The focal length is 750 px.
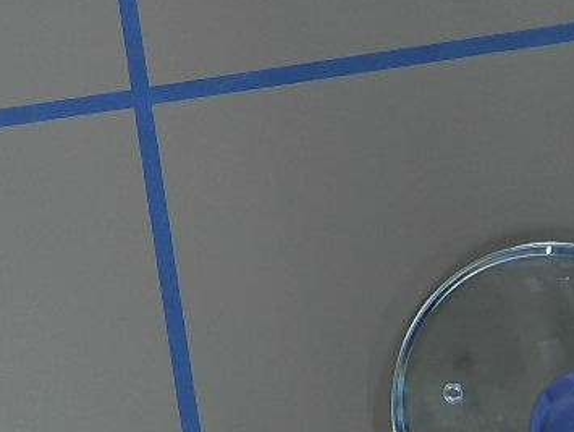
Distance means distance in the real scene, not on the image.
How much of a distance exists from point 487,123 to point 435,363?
13.5 cm

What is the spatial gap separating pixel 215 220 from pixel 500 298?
162 millimetres

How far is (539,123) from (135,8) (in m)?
0.234

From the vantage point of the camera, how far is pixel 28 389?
40.8cm

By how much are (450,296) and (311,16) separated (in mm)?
173

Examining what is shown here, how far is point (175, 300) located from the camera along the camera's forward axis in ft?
1.359

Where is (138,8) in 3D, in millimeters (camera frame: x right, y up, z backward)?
(-82, 115, -406)

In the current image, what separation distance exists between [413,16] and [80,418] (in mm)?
288

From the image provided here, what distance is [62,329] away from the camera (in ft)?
1.342

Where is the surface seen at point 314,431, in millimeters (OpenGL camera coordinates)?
(14, -118, -424)

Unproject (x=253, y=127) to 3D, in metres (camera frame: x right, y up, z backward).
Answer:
(-0.019, 0.049, -0.414)

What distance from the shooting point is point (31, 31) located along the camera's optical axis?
40.1 centimetres

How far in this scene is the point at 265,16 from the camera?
413 millimetres

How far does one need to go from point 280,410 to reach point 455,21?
0.236 meters

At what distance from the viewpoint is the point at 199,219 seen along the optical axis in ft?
1.358

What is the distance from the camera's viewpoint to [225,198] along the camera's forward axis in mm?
415

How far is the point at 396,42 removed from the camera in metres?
0.420

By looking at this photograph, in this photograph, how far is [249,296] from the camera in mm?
418
